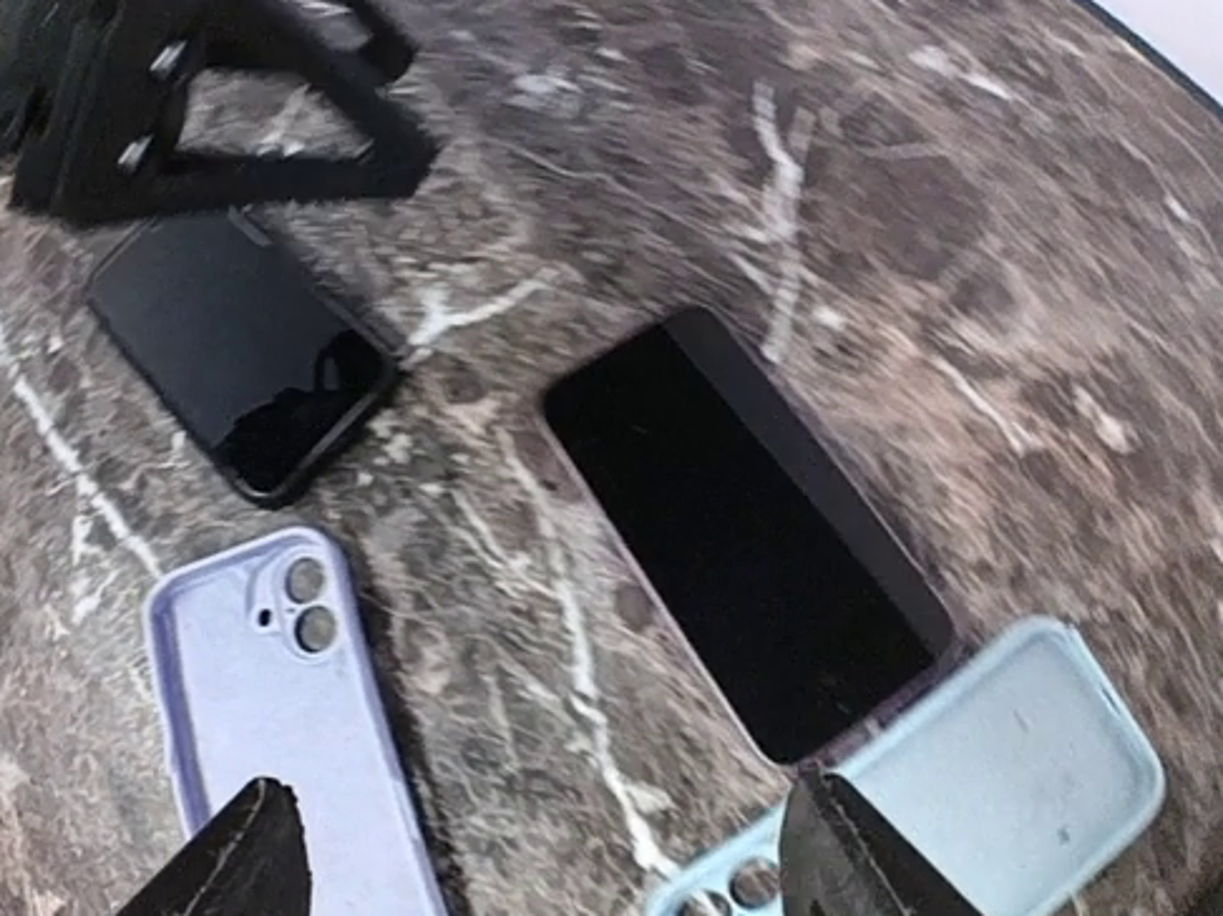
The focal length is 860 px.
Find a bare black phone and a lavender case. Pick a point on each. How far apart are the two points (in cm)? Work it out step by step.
Bare black phone: at (242, 348), depth: about 30.8 cm
Lavender case: at (295, 751), depth: about 24.8 cm
Offset across the image: about 13.4 cm
Depth offset = 30.8 - 24.8 = 6.0 cm
Total distance = sqrt(offset across the image^2 + depth offset^2) = sqrt(13.4^2 + 6.0^2) = 14.7 cm
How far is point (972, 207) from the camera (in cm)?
29.5
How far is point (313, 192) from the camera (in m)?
0.18
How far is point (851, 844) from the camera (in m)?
0.08
